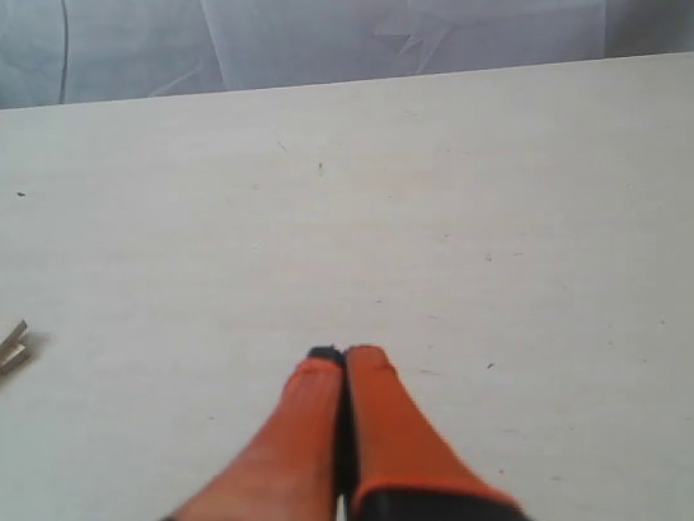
- Seen from the camera, which is farther off, the spot at pixel [596, 17] or the spot at pixel [526, 228]?
= spot at pixel [596, 17]
- Depth of the spot at pixel [623, 83] from the viewer? I need it in mm.
= 581
- How far do you reckon the spot at pixel [675, 464] is from the spot at pixel [239, 372]? I need it in mm.
= 220
